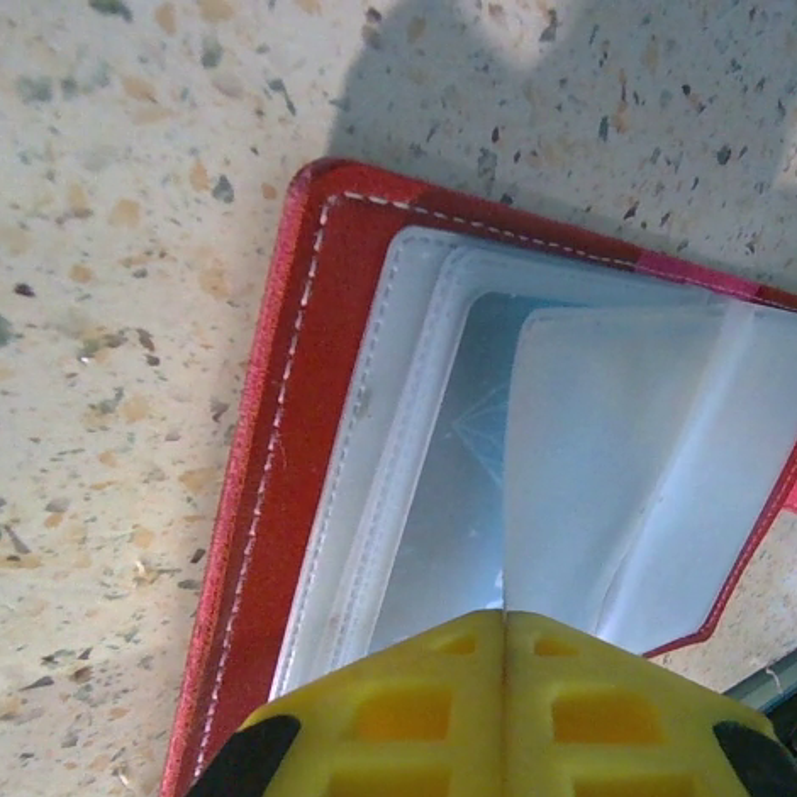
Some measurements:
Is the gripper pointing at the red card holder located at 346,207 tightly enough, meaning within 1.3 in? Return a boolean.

false

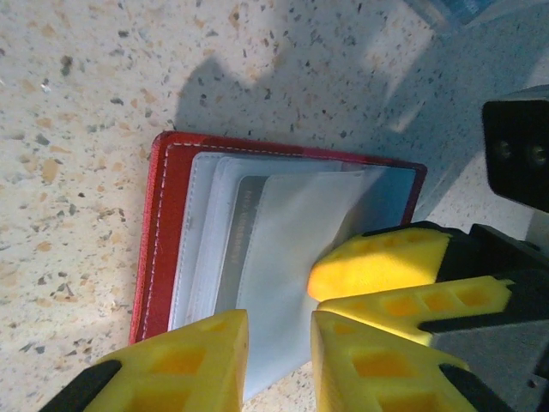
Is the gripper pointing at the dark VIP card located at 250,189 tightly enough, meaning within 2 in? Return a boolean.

true

